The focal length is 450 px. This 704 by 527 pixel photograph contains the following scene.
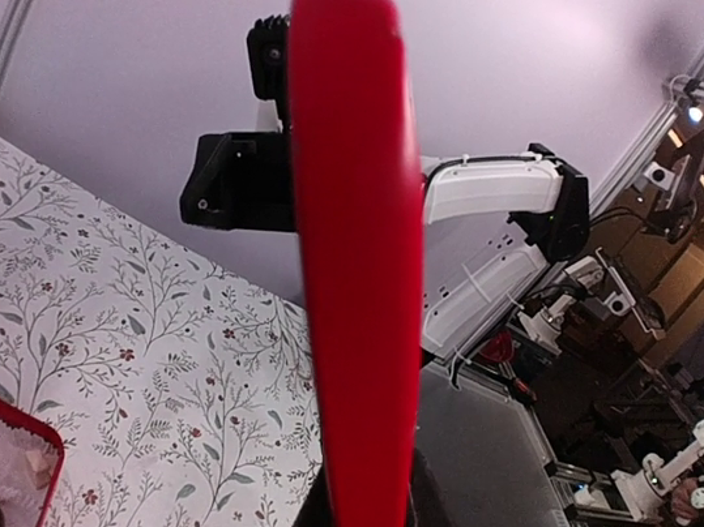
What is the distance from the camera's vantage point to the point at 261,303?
27.32 inches

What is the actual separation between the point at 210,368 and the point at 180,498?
185mm

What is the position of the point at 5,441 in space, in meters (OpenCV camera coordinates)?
(-0.277, 0.146, 0.264)

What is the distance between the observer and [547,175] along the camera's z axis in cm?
44.7

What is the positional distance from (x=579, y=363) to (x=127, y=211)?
440.4cm

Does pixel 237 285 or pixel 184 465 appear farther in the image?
pixel 237 285

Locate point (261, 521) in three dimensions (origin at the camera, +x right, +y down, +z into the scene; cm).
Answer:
(-9.1, 25.7, 38.8)

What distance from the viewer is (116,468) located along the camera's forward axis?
1.108ft

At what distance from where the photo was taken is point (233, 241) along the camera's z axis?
72.3cm

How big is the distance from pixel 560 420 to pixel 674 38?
111.00 inches

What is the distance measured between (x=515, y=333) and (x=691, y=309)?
347.0cm

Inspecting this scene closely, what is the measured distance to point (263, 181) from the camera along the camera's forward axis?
0.990ft

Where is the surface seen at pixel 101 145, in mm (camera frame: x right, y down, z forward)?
(-410, -187, 631)

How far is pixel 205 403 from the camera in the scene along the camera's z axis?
46.8 centimetres

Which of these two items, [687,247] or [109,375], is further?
[687,247]

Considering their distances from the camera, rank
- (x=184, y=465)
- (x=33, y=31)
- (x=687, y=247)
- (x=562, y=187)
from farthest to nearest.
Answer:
(x=687, y=247) → (x=33, y=31) → (x=562, y=187) → (x=184, y=465)

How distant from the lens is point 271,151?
287 millimetres

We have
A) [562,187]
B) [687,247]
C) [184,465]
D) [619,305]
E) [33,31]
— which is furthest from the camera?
[687,247]

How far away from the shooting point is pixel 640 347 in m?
3.835

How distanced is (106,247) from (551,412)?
3.041m

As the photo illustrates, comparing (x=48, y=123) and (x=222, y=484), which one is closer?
(x=222, y=484)

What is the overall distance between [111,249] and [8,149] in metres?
0.261

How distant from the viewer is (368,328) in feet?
0.141
